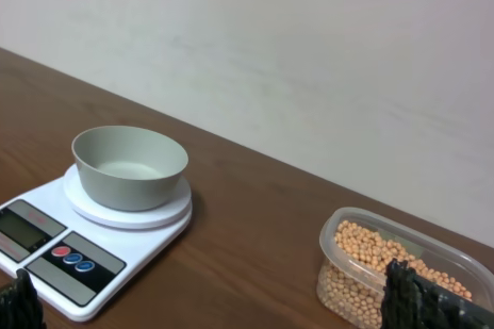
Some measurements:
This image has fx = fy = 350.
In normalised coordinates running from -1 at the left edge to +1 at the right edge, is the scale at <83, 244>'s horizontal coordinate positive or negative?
negative
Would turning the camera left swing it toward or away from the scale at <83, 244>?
toward
